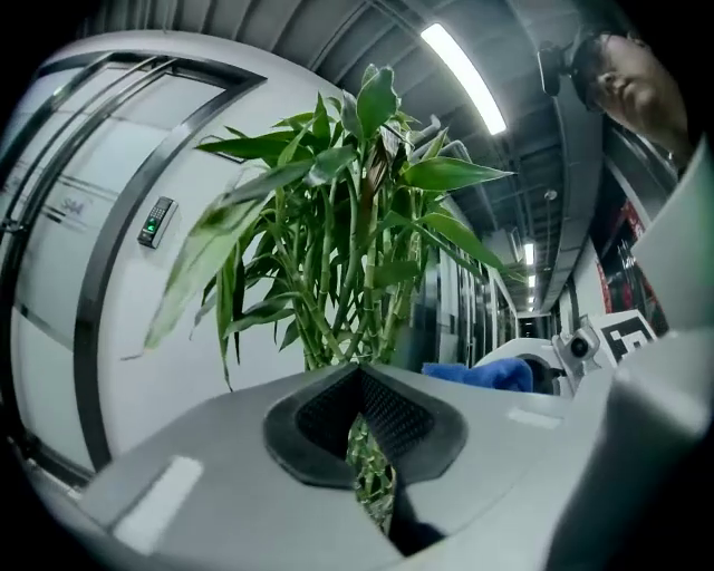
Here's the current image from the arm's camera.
Relative to the camera, point (317, 270) sits at a depth of 33.9 cm.
The depth of point (230, 317) is 15.9 cm.
Comparing point (449, 261) with point (310, 284), the object at greater depth is point (449, 261).
In terms of distance to the camera, between point (305, 205) and point (359, 134) the larger belongs to point (305, 205).
The depth of point (215, 170) is 50.5 cm.
